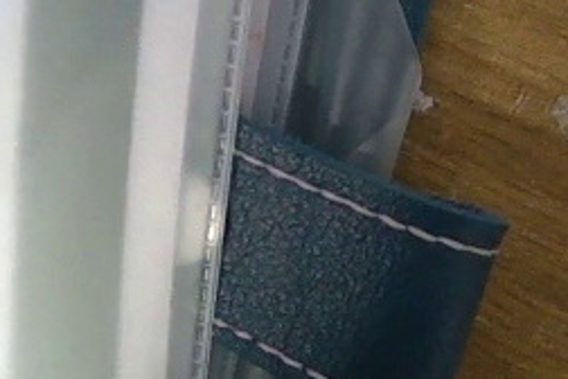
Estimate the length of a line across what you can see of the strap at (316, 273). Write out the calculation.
Physical span ≈ 2.4 cm
Edges: (226, 239), (468, 332)
Span in the image = √((468 − 226)² + (332 − 239)²) = 259 px
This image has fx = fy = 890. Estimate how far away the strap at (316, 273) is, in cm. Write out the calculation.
Depth = focal length × physical span / span in the image = 890 × 2.4 / 259 = 8.2 cm
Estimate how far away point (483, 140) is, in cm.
8.9
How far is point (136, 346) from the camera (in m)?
0.087
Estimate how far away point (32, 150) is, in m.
0.085
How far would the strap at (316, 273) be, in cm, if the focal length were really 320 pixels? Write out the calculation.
Depth = focal length × physical span / span in the image = 320 × 2.4 / 259 = 3.0 cm
